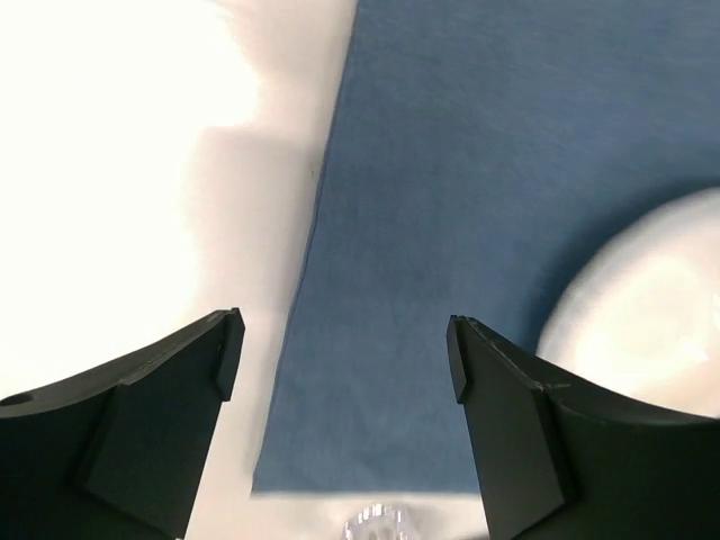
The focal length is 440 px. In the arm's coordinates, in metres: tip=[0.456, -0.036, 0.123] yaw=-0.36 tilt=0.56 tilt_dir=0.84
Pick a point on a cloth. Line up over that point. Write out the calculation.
Cloth: at (506, 134)
Where the gripper would land: (308, 238)
Error right in the picture: about 0.110 m
Error up in the picture: about 0.054 m
Picture right, in the arm's axes = (cos(yaw), sin(yaw)) = (cos(-0.36), sin(-0.36)) = (0.936, -0.352)
Picture up, in the arm's axes = (-sin(yaw), cos(yaw)) = (0.352, 0.936)
Move = error right * picture right + error up * picture up = 0.110 * (0.936, -0.352) + 0.054 * (0.352, 0.936) = (0.122, 0.012) m
New position = tip + move = (0.456, -0.036) + (0.122, 0.012) = (0.578, -0.024) m
Distance to move = sqrt(0.122^2 + 0.012^2) = 0.123 m
Lined up already (within 0.02 m)? 0.123 >= 0.02, so no
